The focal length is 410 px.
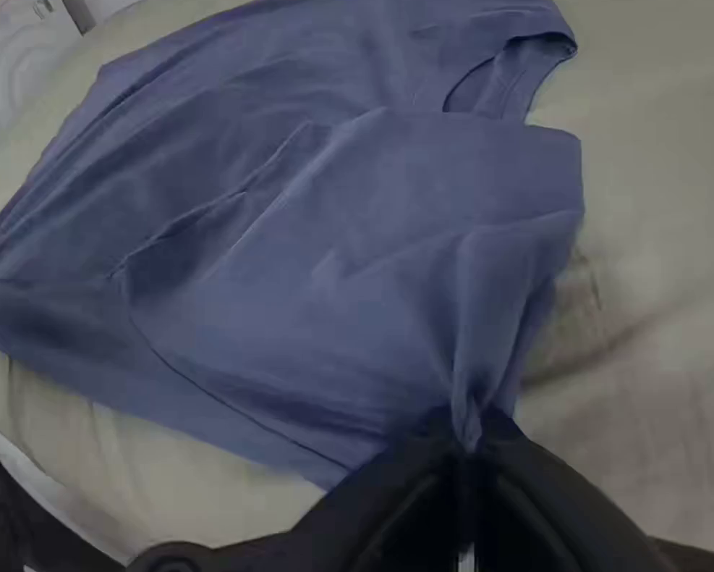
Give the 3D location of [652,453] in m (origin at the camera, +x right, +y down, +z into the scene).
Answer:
(0.096, 0.062, 0.109)

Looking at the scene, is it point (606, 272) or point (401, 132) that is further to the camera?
point (401, 132)

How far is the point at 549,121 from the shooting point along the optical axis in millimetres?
191

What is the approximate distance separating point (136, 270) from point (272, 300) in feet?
0.315

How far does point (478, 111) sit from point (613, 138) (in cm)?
7.6

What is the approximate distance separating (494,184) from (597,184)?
0.052 meters

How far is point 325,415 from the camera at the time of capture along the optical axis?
153 mm

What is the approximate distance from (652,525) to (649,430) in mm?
35

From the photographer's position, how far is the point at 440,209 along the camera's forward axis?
165 mm

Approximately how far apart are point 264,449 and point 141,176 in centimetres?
21.9

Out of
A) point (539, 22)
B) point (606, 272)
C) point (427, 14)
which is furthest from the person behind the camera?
point (427, 14)

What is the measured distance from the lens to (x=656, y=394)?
11.6 centimetres

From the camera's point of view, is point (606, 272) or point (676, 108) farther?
point (676, 108)

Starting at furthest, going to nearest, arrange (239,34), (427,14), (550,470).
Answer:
(239,34) > (427,14) > (550,470)

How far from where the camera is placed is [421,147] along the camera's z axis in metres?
0.186

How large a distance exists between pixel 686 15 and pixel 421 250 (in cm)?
29.7

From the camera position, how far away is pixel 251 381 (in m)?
0.163

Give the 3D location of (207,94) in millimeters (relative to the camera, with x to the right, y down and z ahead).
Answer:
(-131, -149, 306)

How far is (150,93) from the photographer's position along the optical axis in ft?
1.251

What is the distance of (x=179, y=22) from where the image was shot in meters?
0.562

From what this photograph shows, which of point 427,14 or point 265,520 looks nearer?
point 265,520

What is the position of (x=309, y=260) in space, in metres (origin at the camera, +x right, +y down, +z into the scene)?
(-0.020, -0.011, 0.177)

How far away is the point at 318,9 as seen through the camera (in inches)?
13.43
